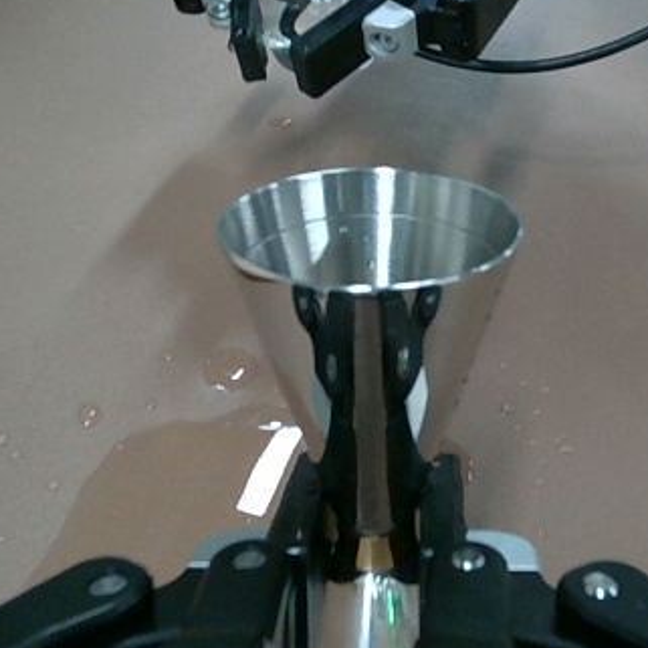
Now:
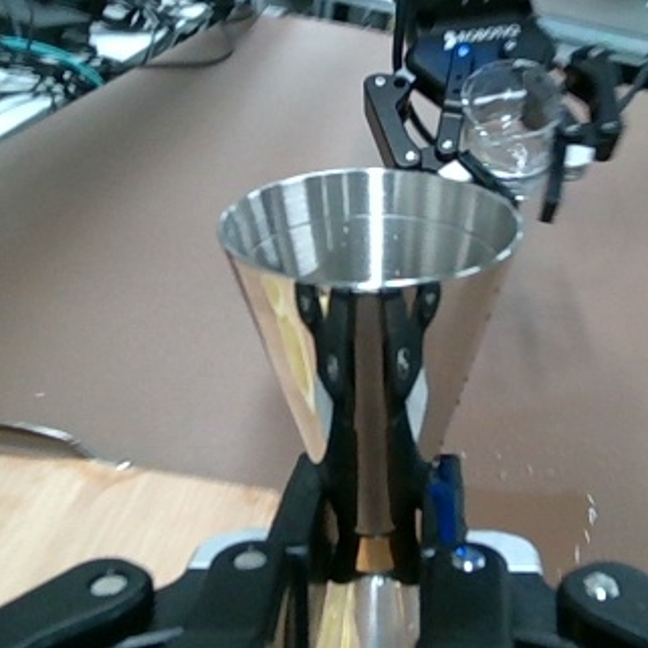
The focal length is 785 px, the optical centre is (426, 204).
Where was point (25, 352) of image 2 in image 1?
out of view
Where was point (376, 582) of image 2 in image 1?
moved
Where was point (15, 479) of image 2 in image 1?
out of view
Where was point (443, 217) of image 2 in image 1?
moved
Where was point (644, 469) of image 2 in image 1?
[578, 421]
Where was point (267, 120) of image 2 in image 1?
out of view
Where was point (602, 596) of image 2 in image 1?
on the gripper
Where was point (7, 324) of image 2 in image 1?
out of view
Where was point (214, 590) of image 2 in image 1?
on the gripper
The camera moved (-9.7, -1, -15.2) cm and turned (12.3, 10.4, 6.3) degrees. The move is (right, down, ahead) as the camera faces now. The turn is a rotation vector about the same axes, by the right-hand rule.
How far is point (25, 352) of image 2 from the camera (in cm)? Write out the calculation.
In image 1: out of view, so can't triangulate
Estimated depth ≈ 39.2 cm
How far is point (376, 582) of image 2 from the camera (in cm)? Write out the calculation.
In image 1: it moved, so can't triangulate
Estimated depth ≈ 13.9 cm
